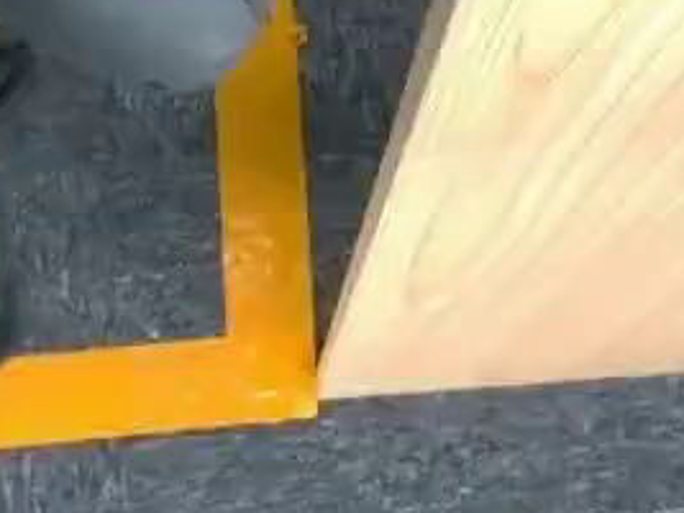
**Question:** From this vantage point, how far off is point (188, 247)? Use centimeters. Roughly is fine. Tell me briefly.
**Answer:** It's 78 centimeters away.

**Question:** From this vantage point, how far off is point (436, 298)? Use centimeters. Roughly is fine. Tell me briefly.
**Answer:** It's 51 centimeters away.

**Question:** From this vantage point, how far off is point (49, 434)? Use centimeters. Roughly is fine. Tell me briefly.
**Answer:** It's 73 centimeters away.

